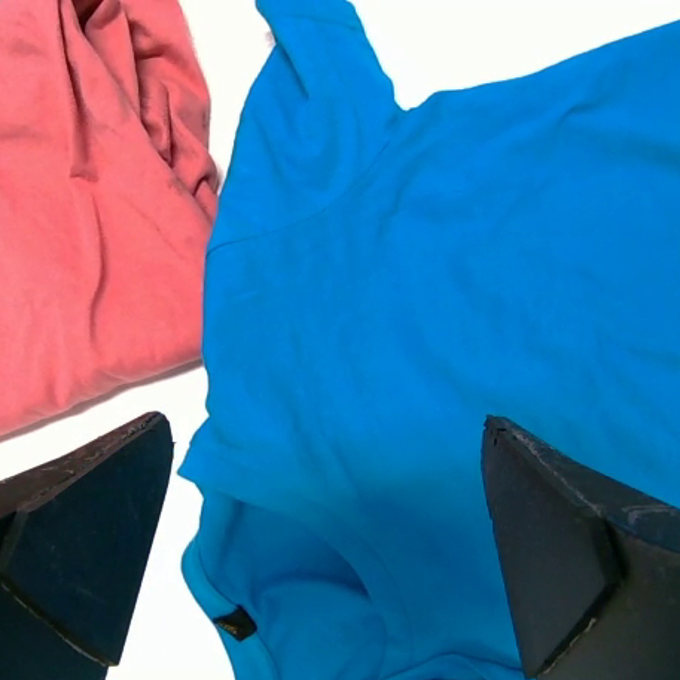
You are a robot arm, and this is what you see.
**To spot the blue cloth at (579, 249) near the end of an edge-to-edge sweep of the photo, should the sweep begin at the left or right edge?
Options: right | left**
left

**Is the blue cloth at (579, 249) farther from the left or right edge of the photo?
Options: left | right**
left

